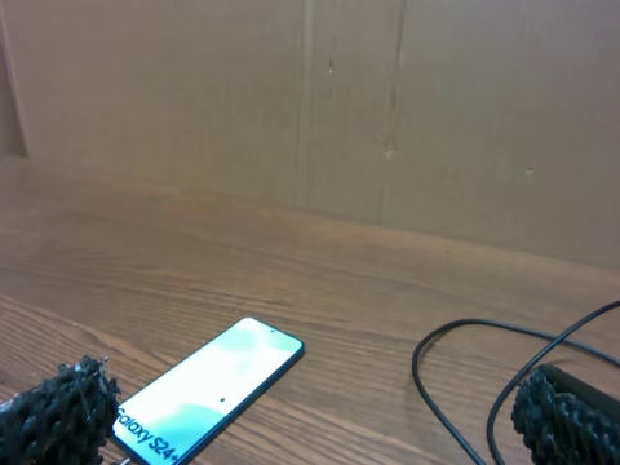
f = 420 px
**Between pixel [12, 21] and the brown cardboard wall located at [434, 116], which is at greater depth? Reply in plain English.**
Pixel [12, 21] is the farther one.

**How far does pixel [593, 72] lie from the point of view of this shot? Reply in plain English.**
It's 48.0 centimeters away.

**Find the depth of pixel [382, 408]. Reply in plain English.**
Roughly 32.5 centimeters from the viewpoint.

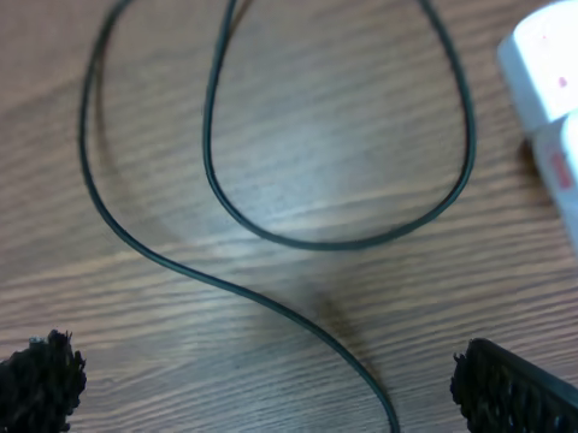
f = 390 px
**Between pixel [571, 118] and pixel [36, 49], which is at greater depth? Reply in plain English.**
Pixel [36, 49] is the farther one.

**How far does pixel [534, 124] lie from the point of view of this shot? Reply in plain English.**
It's 21.7 centimeters away.

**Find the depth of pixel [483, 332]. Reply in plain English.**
Roughly 22.5 centimeters from the viewpoint.

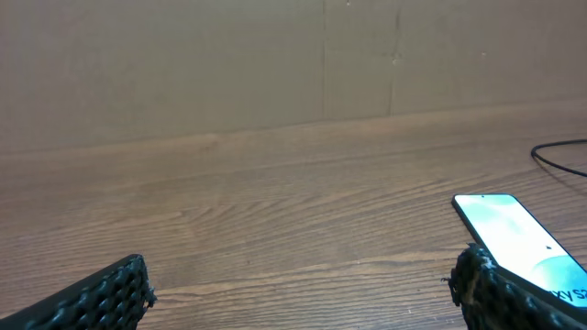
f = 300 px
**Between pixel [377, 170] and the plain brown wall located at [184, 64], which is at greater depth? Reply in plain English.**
The plain brown wall located at [184, 64] is the farther one.

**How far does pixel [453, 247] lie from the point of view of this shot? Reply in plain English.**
It's 31.3 centimeters away.

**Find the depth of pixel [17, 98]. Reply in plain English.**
Roughly 52.8 centimeters from the viewpoint.

